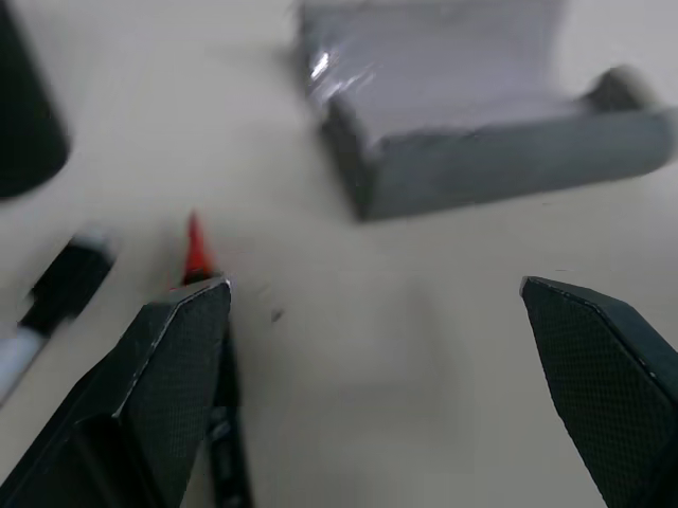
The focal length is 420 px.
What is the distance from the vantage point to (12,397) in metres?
0.125

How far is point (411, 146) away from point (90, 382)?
12.7 cm

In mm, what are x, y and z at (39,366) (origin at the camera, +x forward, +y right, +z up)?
(131, -96, -35)

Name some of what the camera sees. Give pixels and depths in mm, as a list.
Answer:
- black marker (55, 303): 136 mm

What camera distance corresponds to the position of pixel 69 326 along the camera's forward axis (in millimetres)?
139

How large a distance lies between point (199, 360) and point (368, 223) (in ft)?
0.366

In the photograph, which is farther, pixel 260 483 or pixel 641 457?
pixel 260 483

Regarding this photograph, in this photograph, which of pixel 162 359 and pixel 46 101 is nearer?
pixel 162 359

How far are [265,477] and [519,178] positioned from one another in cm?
15.7

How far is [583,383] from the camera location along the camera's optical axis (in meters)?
0.076

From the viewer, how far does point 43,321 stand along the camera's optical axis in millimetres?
135

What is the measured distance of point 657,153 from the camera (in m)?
0.199

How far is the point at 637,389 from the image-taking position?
62 millimetres

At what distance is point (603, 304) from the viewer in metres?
0.075

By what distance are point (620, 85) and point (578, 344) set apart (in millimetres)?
199

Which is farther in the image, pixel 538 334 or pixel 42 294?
pixel 42 294

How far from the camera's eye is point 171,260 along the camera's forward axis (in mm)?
156

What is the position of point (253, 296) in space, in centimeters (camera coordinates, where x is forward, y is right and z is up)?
(15.1, -3.1, -1.5)
